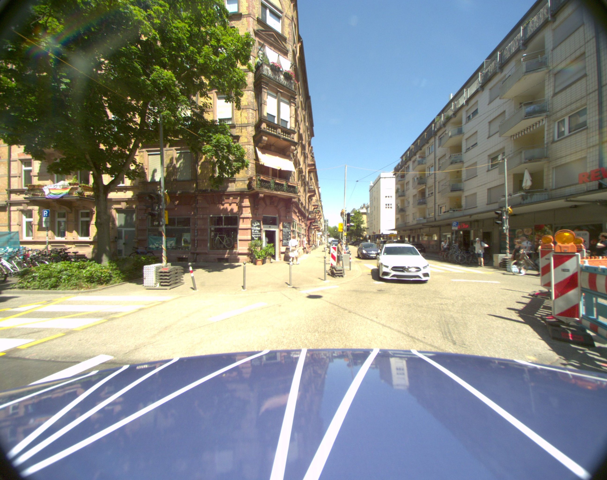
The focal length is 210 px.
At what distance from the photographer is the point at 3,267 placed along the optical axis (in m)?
8.21

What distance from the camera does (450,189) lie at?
70.1 ft

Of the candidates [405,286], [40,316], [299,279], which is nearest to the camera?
[40,316]

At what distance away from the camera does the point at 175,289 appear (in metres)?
7.68

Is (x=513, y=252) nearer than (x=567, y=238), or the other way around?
(x=513, y=252)

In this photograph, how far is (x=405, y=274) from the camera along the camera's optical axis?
7.81 meters

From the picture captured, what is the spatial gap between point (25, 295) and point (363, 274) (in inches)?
497

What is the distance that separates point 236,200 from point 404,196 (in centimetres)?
3152

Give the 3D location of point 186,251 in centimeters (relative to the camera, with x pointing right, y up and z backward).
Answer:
(-741, -56, -1335)

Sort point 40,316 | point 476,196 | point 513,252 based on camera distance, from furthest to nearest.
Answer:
point 476,196, point 513,252, point 40,316

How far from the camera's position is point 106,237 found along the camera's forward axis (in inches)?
555

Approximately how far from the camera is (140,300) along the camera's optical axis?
651 cm

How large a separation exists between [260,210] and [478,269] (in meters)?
14.1

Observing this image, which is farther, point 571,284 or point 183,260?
point 183,260

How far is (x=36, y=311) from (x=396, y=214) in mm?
40572

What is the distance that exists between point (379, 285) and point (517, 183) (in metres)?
15.4

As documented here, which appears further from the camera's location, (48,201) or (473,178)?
(473,178)

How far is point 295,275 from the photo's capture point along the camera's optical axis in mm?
10034

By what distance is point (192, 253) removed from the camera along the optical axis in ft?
43.0

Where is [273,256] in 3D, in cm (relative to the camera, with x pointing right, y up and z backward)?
(-213, -94, -1446)

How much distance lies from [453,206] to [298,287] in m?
23.0

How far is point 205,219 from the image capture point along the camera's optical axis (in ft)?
44.8

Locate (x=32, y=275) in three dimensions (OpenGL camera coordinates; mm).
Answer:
(-8646, -1060, -6774)
